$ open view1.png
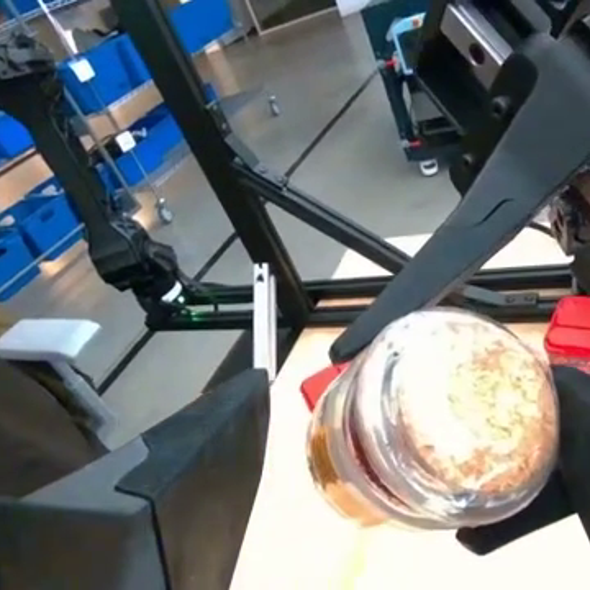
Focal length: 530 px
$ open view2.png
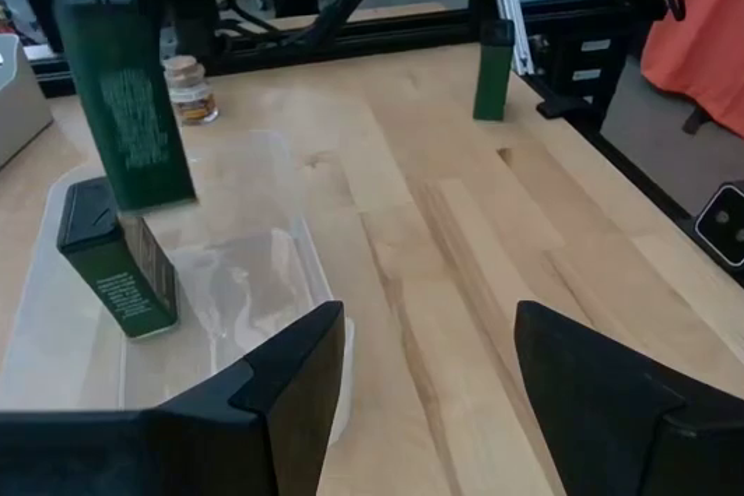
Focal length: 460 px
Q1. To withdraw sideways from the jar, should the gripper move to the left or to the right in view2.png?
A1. Right

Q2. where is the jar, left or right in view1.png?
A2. Right

